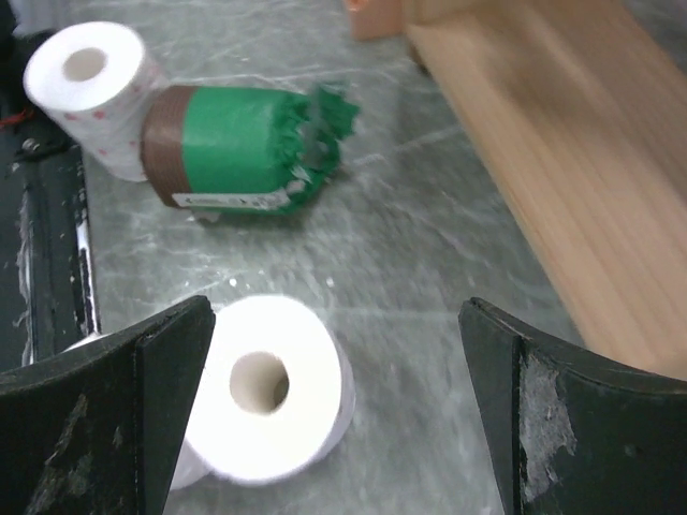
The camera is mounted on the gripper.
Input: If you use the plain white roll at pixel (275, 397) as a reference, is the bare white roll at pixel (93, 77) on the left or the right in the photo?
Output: left
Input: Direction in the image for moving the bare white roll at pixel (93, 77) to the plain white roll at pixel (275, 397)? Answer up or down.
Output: down
